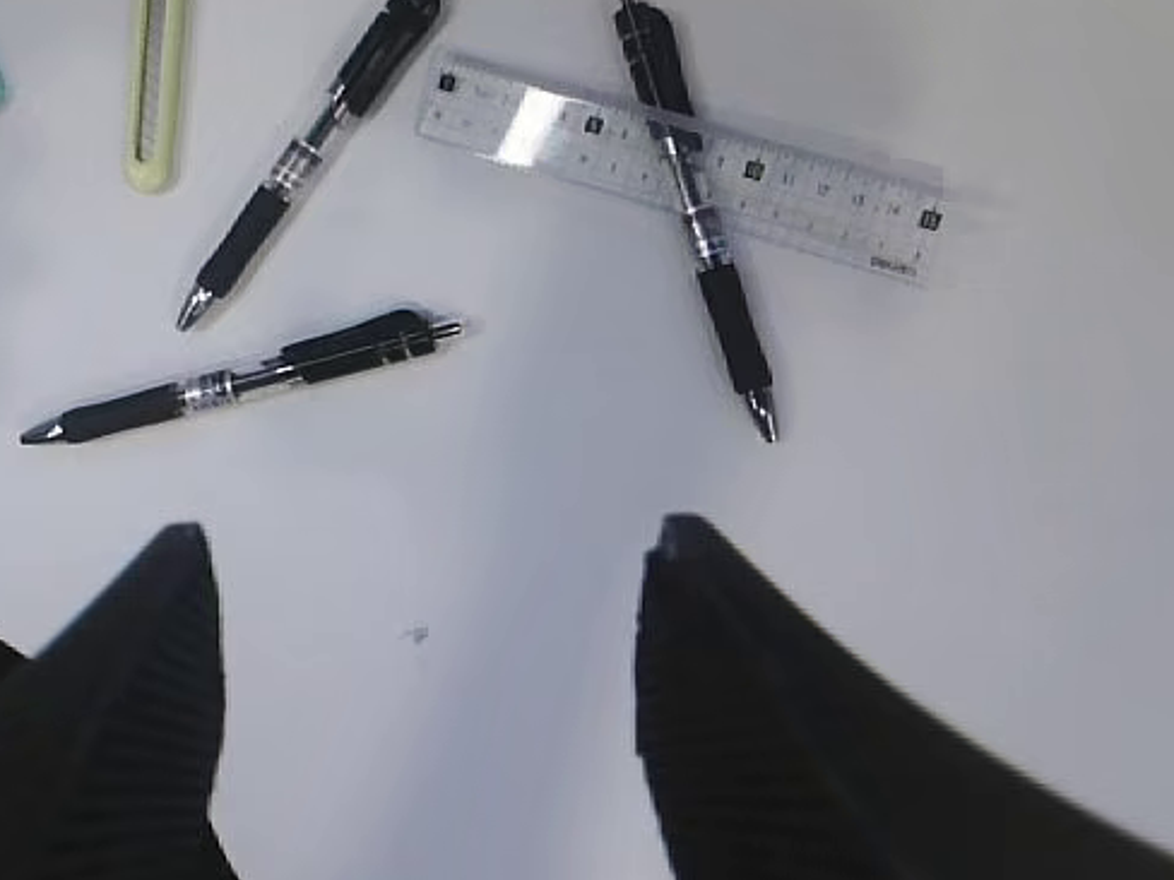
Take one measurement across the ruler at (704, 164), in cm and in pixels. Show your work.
True size ≈ 16.0 cm
Edge pixels: (429, 86), (940, 232)
Apparent size = √((940 − 429)² + (232 − 86)²) = 531 px
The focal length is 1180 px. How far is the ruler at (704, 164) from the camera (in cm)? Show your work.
Distance from the camera = focal length × true size ÷ apparent size = 1180 × 16.0 ÷ 531 = 35.6 cm
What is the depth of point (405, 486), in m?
0.372
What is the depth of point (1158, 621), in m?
0.332
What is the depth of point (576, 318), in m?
0.367
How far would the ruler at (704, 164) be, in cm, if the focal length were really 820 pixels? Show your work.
Distance from the camera = focal length × true size ÷ apparent size = 820 × 16.0 ÷ 531 = 24.7 cm
